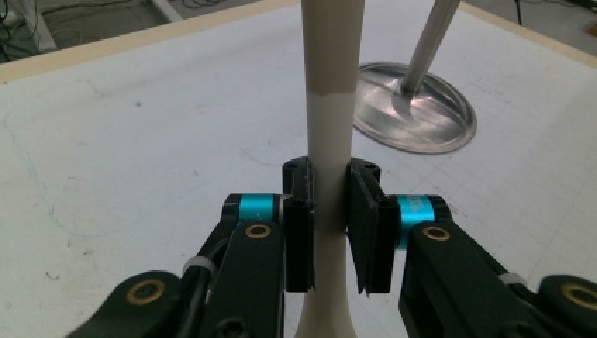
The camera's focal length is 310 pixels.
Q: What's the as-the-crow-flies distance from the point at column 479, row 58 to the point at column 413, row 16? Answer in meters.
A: about 0.128 m
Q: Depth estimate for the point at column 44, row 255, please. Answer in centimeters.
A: about 18.2 cm
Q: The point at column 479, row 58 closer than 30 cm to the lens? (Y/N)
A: N
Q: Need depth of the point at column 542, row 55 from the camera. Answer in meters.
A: about 0.432 m
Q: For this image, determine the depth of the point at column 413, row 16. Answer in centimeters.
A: about 47.2 cm
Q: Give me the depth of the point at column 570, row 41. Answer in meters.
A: about 2.075 m
